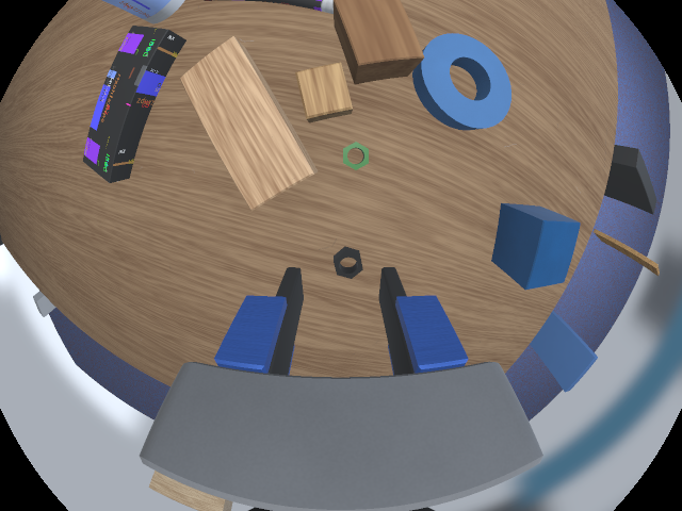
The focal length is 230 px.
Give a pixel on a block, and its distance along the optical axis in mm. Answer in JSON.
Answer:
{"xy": [324, 93], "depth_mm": 111}

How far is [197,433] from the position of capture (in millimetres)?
34

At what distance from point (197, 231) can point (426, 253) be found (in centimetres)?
18.3

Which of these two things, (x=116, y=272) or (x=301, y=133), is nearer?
(x=301, y=133)

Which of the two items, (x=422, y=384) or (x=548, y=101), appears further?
(x=548, y=101)

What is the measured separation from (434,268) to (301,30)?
8.17 inches

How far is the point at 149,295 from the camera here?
0.190m

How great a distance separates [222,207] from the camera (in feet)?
0.510

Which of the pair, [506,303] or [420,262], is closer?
[420,262]

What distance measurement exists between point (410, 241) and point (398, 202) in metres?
0.031

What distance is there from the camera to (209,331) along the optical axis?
0.206m

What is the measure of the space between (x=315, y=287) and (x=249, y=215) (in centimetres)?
7.6

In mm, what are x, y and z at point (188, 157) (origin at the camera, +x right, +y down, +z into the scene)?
(-116, -75, 139)

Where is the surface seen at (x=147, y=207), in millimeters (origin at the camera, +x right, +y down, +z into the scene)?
(-171, -43, 152)

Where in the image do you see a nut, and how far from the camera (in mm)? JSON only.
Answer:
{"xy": [347, 270], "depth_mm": 170}

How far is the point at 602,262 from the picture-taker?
3.899 ft

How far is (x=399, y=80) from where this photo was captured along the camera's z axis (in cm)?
12.1

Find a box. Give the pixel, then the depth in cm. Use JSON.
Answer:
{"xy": [137, 105], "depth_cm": 10.2}

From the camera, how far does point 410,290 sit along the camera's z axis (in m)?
0.185

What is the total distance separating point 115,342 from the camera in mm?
232
